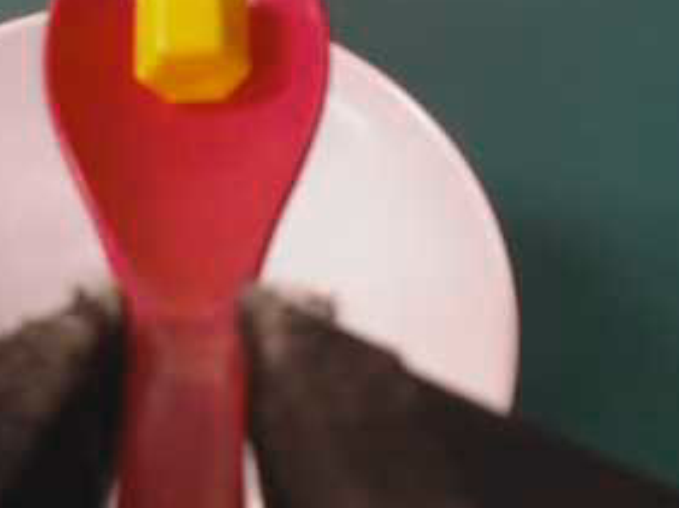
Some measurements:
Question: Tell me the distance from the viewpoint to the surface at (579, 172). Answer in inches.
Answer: about 15.2 in

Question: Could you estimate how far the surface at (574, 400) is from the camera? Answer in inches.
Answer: about 13.9 in

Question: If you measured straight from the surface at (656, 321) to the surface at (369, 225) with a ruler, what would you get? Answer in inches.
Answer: about 3.0 in

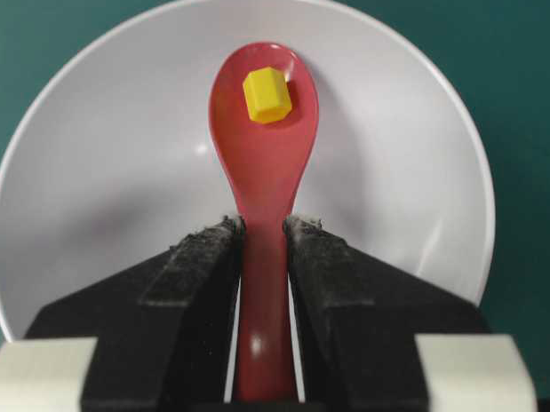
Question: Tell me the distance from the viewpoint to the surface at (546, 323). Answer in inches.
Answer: about 8.5 in

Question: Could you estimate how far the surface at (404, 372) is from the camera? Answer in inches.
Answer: about 2.9 in

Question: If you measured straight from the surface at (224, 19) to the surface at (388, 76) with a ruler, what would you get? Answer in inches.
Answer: about 2.4 in

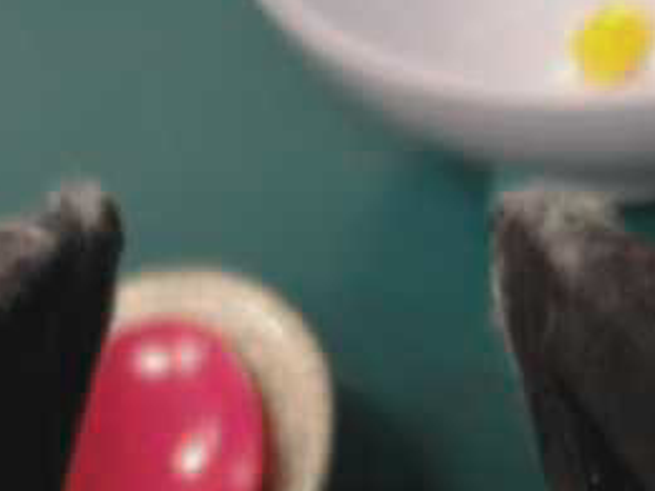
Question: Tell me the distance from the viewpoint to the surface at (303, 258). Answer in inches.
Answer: about 14.3 in

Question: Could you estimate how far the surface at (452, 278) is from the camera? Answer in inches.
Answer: about 13.9 in

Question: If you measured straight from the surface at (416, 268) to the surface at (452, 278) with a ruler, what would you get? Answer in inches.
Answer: about 0.3 in

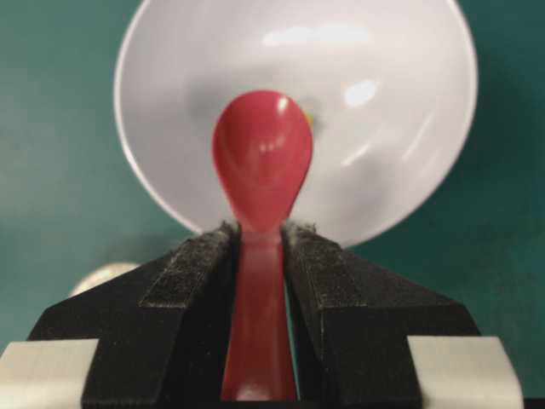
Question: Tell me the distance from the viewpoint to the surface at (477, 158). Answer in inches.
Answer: about 11.3 in

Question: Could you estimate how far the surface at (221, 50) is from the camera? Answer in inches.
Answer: about 11.3 in

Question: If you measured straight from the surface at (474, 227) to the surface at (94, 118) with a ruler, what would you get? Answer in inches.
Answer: about 8.6 in

